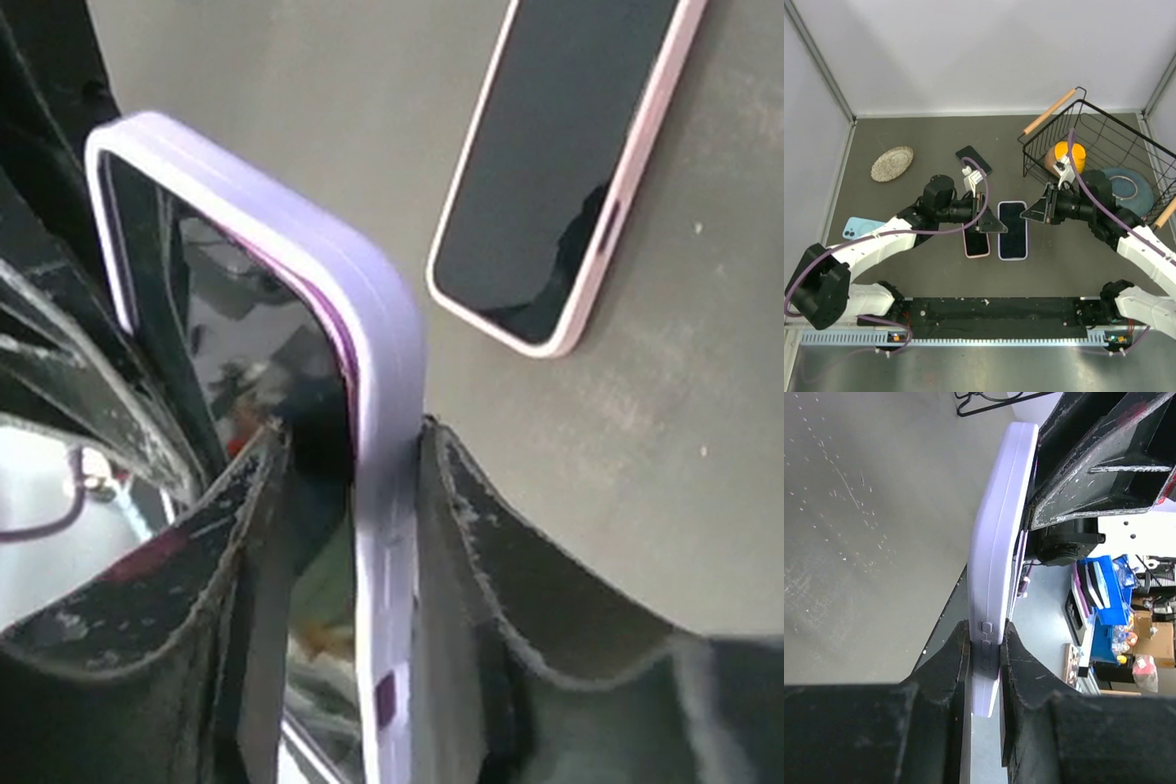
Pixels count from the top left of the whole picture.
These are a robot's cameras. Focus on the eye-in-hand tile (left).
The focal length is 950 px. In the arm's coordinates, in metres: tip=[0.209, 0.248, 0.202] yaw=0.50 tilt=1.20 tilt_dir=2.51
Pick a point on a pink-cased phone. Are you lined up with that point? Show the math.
Pink-cased phone: at (569, 136)
Spot straight below the gripper: (358, 441)
Offset right in the image ≈ -0.079 m (measured in the arm's xy plane; from this camera angle, the point appears right of the landing spot)
Offset up in the image ≈ 0.107 m
Image right, in the arm's axes = (cos(yaw), sin(yaw)) = (cos(0.50), sin(0.50)) = (0.878, 0.479)
Image up, in the arm's axes = (-sin(yaw), cos(yaw)) = (-0.479, 0.878)
Move = offset right * image right + offset up * image up = -0.079 * (0.878, 0.479) + 0.107 * (-0.479, 0.878) = (-0.121, 0.056) m
Goal = tip + move = (0.209, 0.248) + (-0.121, 0.056) = (0.088, 0.304) m
Length of the move = sqrt((-0.121)^2 + 0.056^2) = 0.133 m
Lined up (within 0.02 m)? 0.133 >= 0.02, so no
